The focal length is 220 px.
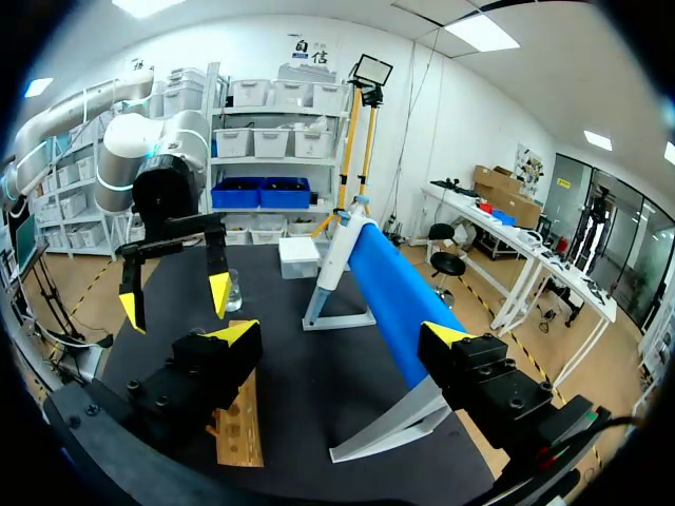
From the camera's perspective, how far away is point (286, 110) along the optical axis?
1.452 meters

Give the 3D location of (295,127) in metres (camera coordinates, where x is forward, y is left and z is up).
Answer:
(1.505, 0.353, 0.911)

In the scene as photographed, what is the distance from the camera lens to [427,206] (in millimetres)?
2764

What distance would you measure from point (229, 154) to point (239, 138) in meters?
0.154

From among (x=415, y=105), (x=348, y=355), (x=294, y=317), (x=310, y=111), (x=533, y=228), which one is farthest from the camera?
(x=533, y=228)

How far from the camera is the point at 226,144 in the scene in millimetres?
1432

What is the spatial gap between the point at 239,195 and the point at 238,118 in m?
0.868

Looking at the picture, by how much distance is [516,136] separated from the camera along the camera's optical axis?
2645 mm

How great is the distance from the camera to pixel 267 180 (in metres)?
2.117

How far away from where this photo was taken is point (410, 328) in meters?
0.173

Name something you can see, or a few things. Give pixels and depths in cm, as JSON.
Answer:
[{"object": "white box", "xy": [297, 256], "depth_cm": 59.3}, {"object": "pipette", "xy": [343, 248], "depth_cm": 30.4}]

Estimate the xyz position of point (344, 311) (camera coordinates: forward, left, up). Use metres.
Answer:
(0.518, -0.005, -0.156)

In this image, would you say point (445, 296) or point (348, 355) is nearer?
point (348, 355)

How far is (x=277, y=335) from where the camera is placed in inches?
16.68

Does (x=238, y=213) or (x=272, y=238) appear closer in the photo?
(x=272, y=238)

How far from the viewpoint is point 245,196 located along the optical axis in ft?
5.357

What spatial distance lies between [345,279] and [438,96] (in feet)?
9.112

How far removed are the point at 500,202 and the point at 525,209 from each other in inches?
15.67
